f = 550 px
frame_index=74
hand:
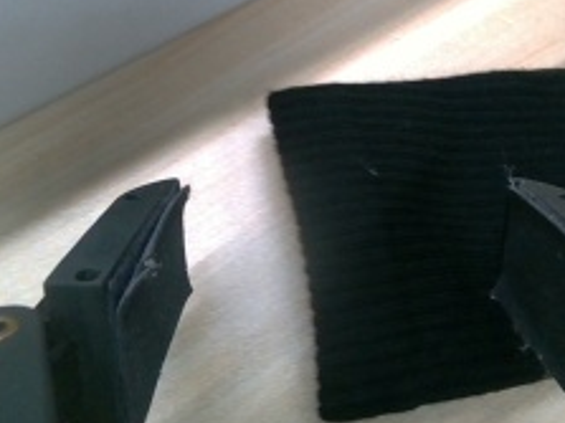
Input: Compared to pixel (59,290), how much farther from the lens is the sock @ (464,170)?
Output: 2.2 in
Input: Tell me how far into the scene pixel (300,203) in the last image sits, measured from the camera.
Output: 4.8 in
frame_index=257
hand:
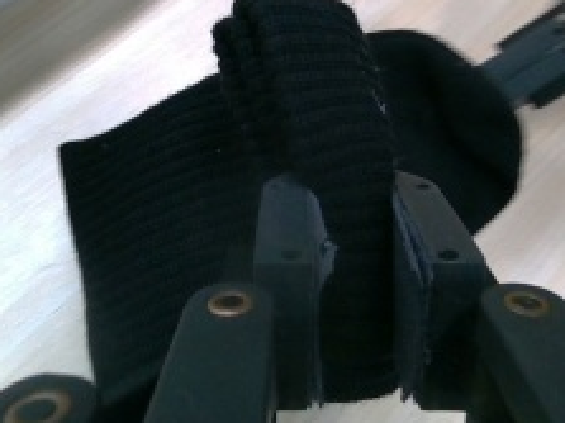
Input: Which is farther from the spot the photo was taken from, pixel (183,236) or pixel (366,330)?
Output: pixel (183,236)
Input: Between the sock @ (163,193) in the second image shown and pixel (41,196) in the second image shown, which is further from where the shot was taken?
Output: pixel (41,196) in the second image shown
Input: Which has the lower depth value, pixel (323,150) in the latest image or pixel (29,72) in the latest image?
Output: pixel (323,150) in the latest image
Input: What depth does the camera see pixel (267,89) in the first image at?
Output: 5.6 in
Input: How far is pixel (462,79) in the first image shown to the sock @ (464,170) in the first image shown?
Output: 1.4 in
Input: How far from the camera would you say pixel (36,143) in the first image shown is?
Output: 5.3 in
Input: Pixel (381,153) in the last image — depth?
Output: 3.9 in
